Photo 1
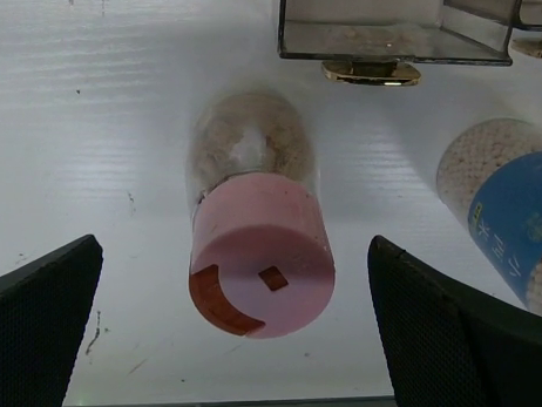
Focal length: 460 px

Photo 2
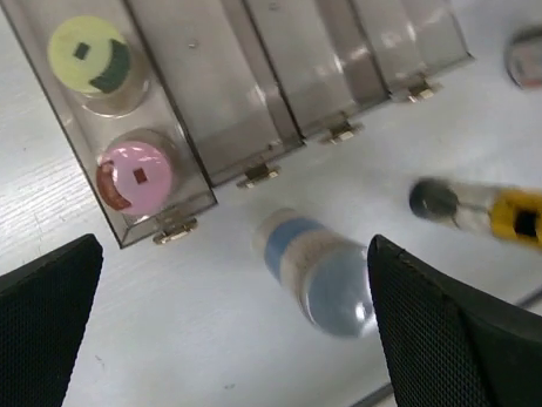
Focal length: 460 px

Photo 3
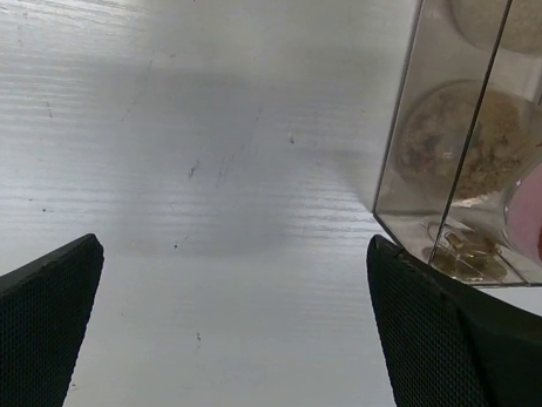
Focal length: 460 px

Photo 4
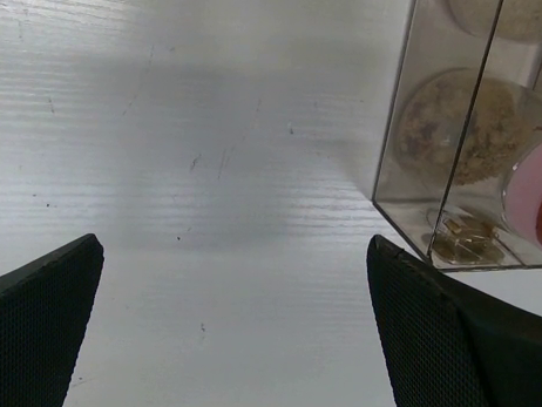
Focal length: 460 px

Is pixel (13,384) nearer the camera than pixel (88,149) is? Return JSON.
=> {"value": true}
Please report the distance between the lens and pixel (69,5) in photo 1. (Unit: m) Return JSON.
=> {"value_m": 0.197}
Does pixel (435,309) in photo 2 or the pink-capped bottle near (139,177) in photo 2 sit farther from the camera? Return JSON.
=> {"value": "pink-capped bottle near (139,177) in photo 2"}
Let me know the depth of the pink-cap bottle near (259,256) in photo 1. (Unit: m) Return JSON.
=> {"value_m": 0.141}
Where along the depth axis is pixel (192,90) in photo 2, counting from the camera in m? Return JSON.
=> {"value_m": 0.390}
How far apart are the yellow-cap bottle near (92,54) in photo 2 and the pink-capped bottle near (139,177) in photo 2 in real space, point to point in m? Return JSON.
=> {"value_m": 0.079}
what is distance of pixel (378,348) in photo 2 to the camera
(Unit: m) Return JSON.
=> {"value_m": 0.463}
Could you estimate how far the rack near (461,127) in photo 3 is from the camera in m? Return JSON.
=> {"value_m": 0.231}
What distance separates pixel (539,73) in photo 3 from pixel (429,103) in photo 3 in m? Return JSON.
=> {"value_m": 0.061}
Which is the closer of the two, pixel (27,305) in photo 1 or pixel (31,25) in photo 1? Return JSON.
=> {"value": "pixel (27,305) in photo 1"}
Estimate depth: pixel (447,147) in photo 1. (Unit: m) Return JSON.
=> {"value_m": 0.245}
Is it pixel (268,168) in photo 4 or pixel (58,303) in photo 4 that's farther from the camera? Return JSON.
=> {"value": "pixel (268,168) in photo 4"}
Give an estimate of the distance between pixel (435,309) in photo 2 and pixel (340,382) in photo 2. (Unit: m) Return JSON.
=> {"value_m": 0.397}
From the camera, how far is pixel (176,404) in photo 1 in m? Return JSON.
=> {"value_m": 0.335}
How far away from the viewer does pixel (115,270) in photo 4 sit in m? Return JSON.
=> {"value_m": 0.238}
